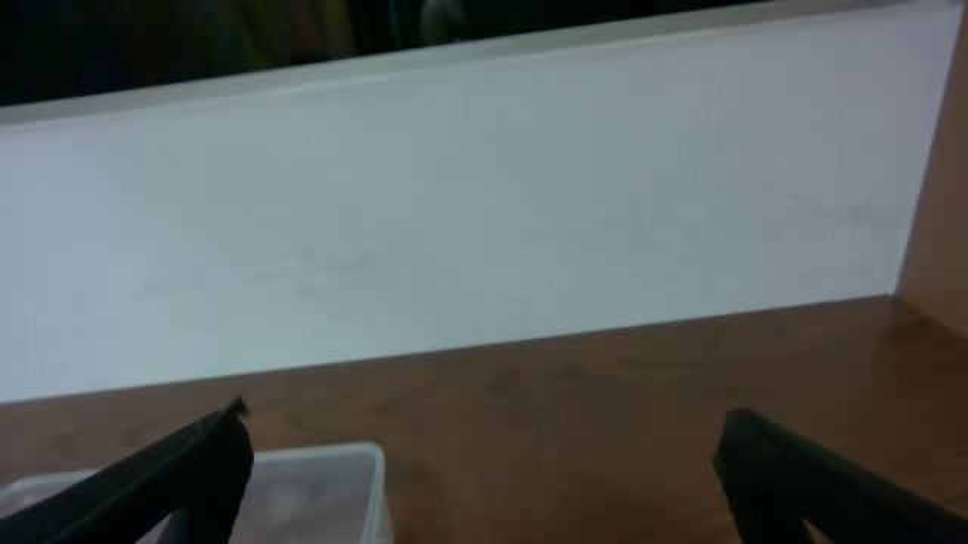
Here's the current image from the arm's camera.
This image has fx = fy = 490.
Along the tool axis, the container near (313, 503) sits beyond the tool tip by 209 millimetres.
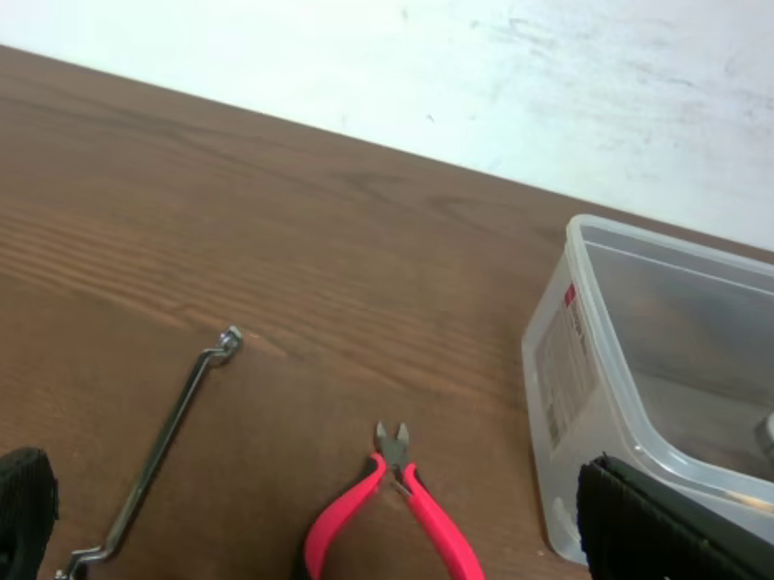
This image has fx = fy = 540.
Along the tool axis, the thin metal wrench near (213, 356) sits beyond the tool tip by 195 millimetres.
